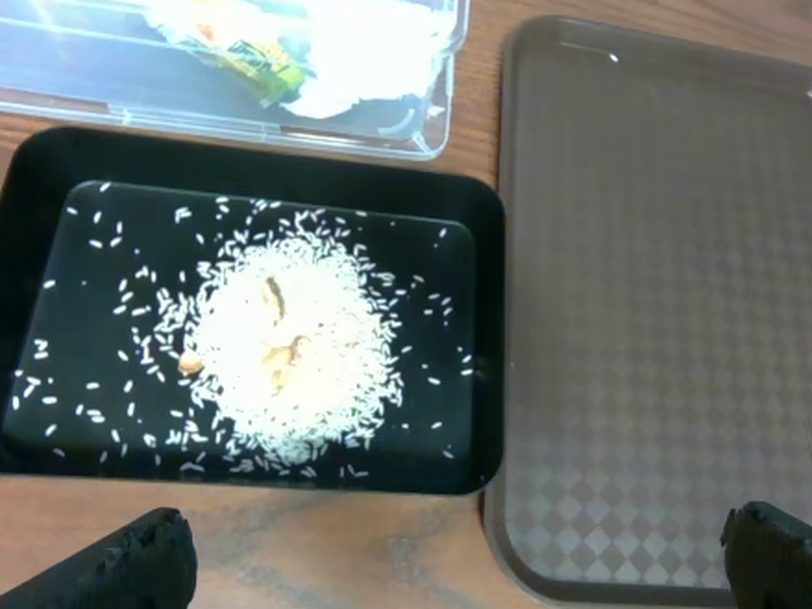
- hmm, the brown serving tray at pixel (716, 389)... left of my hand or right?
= right
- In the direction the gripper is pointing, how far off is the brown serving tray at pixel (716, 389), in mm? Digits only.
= 262
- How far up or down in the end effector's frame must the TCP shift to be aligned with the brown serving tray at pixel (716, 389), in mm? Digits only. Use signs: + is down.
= 138
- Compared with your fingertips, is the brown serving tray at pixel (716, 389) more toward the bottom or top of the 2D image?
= top
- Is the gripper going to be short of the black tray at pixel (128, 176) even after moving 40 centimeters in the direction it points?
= no
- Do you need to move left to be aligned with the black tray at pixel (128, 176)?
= yes
